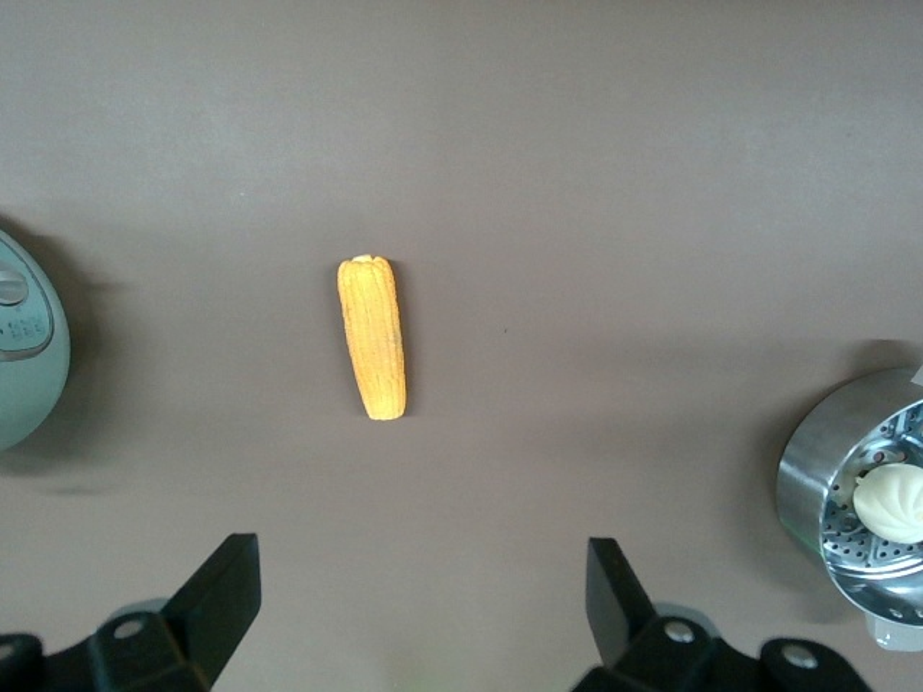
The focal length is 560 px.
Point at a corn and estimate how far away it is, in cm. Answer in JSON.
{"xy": [372, 339], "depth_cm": 49.9}
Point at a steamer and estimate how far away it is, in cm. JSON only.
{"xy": [853, 498], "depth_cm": 57.6}
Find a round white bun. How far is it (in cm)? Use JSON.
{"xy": [891, 503], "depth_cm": 54.0}
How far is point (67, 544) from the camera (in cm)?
59.8
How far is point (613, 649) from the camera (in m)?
0.122
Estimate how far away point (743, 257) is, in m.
0.524
